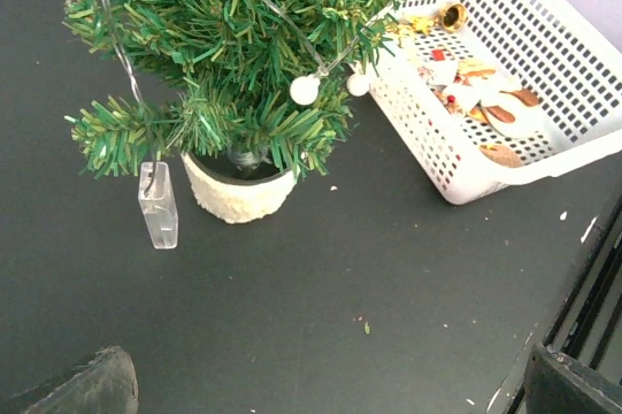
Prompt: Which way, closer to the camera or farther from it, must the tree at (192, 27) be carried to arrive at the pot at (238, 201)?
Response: farther

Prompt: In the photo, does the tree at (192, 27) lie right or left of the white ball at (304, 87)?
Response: left

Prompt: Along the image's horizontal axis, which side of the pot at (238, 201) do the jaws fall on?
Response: right

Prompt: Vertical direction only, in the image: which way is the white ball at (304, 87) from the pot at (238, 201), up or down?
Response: up

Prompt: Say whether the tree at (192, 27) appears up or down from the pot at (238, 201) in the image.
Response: up

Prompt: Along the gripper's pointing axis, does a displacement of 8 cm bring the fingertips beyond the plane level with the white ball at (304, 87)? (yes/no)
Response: no

